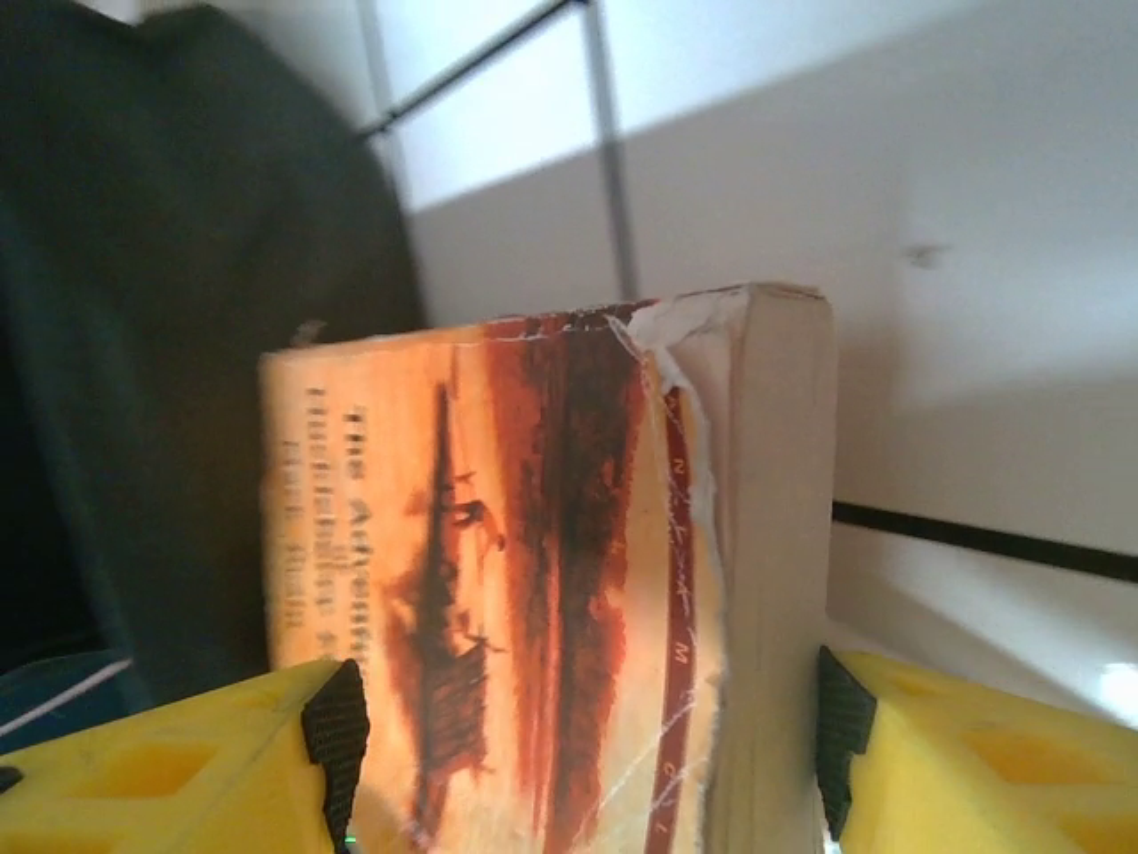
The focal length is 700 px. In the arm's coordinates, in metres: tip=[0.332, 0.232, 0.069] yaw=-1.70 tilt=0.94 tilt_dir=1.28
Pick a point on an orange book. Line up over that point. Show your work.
Orange book: at (534, 588)
Going straight down, the gripper lands at: (608, 681)
Error right in the picture ≈ -0.018 m
Error up in the picture ≈ 0.006 m
Picture right, in the arm's axes = (cos(yaw), sin(yaw)) = (cos(-1.70), sin(-1.70)) = (-0.129, -0.992)
Picture up, in the arm's axes = (-sin(yaw), cos(yaw)) = (0.992, -0.129)
Move = error right × picture right + error up × picture up = -0.018 × (-0.129, -0.992) + 0.006 × (0.992, -0.129) = (0.008, 0.017) m
New position = tip + move = (0.332, 0.232) + (0.008, 0.017) = (0.340, 0.249) m
Distance to move = √(0.008² + 0.017²) = 0.019 m
Lined up already (within 0.02 m)? 0.019 < 0.02, so yes
